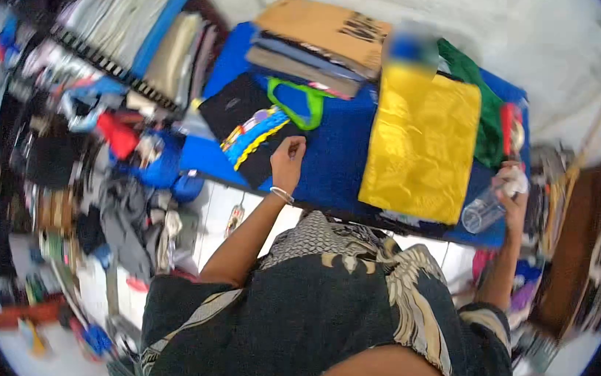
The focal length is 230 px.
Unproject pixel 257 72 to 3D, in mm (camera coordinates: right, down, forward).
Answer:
(-128, -346, 605)

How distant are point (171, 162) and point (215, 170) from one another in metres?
0.697

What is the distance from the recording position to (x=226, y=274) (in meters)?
0.349

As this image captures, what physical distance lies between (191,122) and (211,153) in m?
0.129

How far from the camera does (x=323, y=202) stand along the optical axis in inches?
22.87

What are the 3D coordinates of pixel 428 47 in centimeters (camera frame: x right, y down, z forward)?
(32.7, -34.5, 41.8)

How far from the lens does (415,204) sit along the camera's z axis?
360mm

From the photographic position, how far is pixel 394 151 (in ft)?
1.195

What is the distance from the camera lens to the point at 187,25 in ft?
1.594

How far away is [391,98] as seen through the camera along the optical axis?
364mm

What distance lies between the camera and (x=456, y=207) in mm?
343

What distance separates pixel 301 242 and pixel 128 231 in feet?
3.655

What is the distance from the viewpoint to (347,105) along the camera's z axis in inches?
21.06

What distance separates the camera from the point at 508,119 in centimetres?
38.7

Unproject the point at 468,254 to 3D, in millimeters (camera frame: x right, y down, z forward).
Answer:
(1112, 463, 1144)

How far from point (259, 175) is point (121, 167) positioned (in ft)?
3.819
